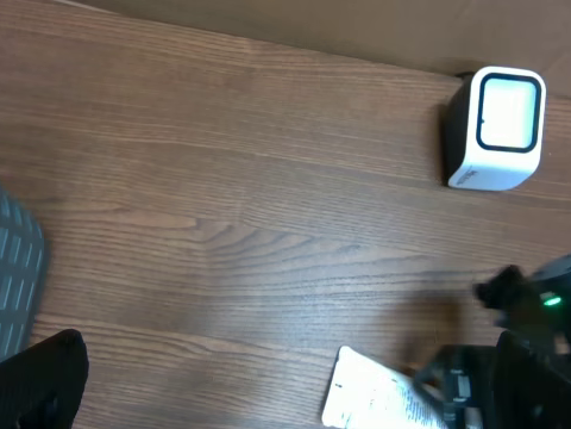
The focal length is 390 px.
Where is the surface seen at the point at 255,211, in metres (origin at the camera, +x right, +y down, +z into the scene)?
(-0.035, -0.003, 0.444)

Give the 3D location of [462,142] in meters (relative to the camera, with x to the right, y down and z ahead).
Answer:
(0.201, -0.082, 0.440)

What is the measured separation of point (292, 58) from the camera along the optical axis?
0.510 meters

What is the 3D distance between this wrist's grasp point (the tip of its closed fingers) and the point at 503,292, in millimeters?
303

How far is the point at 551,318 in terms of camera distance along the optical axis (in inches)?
9.63

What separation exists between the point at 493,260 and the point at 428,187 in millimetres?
114

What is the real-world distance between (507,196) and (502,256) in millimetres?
80

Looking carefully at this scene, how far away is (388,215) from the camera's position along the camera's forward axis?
1.510ft

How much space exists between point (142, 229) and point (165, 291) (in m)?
0.074

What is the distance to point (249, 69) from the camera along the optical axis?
0.498m

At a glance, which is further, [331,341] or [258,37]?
[258,37]

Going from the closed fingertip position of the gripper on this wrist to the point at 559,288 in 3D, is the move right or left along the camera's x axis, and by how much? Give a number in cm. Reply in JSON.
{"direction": "right", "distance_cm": 16.8}

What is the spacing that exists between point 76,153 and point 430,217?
42.1 cm

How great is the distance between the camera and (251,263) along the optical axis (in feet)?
1.396

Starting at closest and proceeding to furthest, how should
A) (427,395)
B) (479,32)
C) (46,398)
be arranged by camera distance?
(46,398), (427,395), (479,32)

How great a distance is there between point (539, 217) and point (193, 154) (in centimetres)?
43.4

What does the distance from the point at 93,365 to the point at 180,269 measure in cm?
12.4

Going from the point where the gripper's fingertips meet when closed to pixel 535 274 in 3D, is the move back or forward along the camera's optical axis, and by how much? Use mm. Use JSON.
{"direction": "forward", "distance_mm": 167}

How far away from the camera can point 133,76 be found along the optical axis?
47.8 cm

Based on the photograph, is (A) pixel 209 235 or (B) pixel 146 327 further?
(A) pixel 209 235

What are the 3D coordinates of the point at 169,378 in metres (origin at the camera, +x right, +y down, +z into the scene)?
(-0.116, 0.163, 0.383)

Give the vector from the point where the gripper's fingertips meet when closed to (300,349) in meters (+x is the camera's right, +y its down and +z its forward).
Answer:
(0.017, 0.108, 0.309)

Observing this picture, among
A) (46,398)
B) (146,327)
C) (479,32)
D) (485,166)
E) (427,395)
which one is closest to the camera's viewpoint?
(46,398)

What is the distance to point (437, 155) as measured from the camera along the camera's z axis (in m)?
0.491

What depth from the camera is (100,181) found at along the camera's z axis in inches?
17.10

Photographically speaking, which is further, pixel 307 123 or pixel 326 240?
pixel 307 123

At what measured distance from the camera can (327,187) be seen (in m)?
0.462
